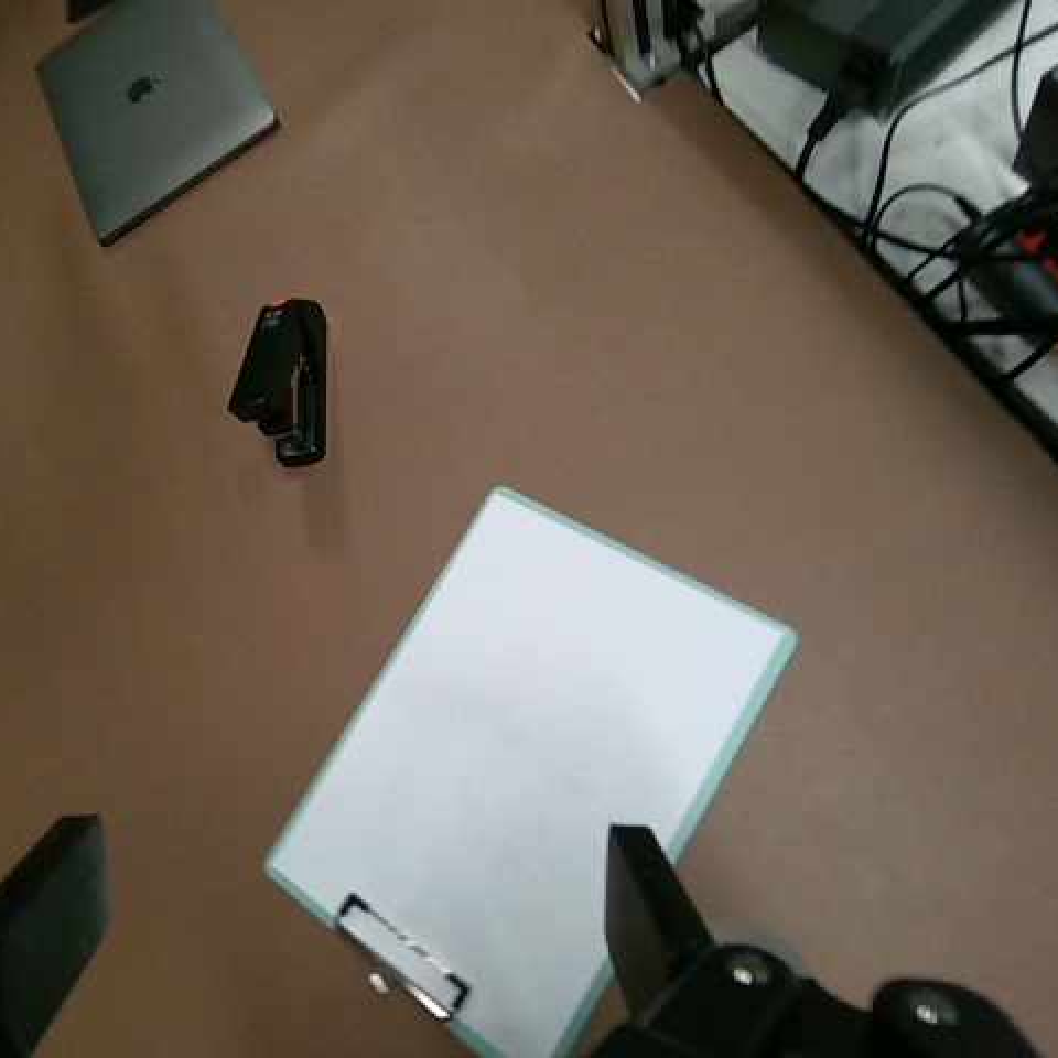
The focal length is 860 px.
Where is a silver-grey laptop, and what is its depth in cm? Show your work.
Location: (153, 89)
Edges: (65, 148), (240, 51)
Size in pixels = sqrt((240 - 65)**2 + (148 - 51)**2) = 200 px
Actual size ~ 21.0 cm
Depth = focal length * actual size / size in pixels = 860 * 21.0 / 200 = 90.3 cm
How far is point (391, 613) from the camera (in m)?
0.604
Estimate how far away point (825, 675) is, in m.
0.497
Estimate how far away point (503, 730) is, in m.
0.549
